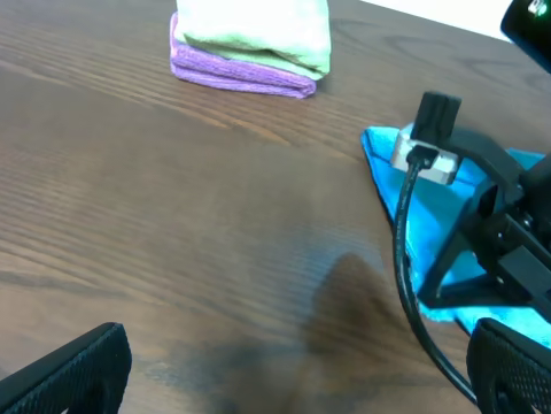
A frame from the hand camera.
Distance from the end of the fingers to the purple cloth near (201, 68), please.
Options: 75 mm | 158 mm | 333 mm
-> 333 mm
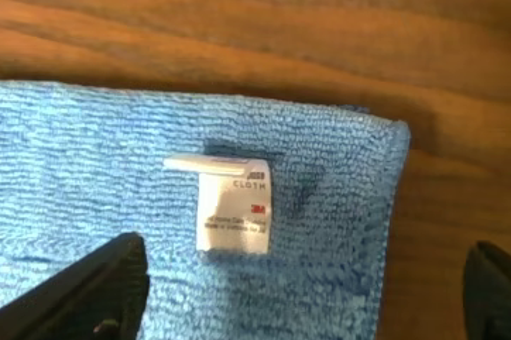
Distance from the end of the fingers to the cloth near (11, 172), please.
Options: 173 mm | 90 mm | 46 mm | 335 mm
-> 90 mm
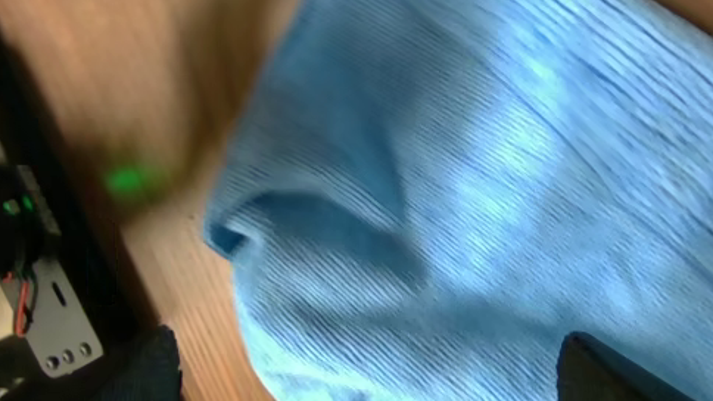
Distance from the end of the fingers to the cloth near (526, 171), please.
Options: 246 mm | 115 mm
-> 115 mm
